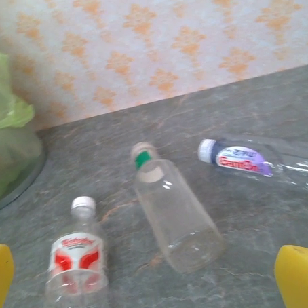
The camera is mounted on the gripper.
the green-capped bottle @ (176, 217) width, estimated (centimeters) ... 5.8
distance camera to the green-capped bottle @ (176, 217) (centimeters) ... 27.2
